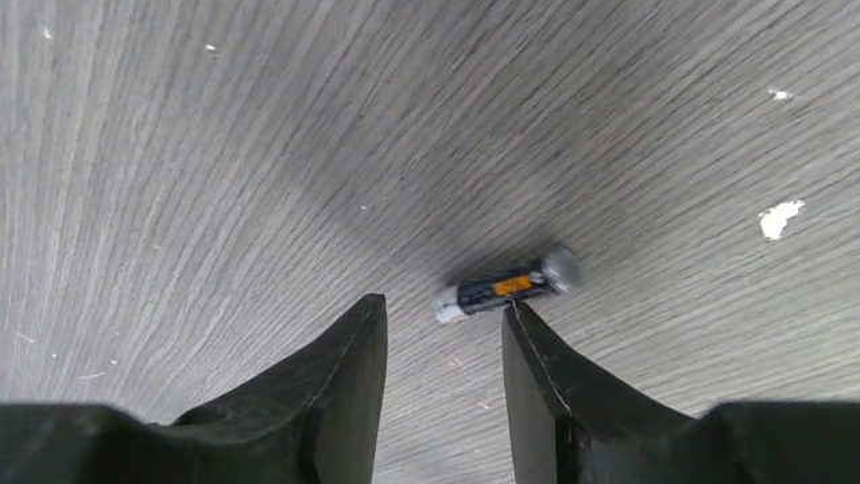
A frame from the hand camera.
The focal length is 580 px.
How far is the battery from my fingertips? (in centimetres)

3 cm

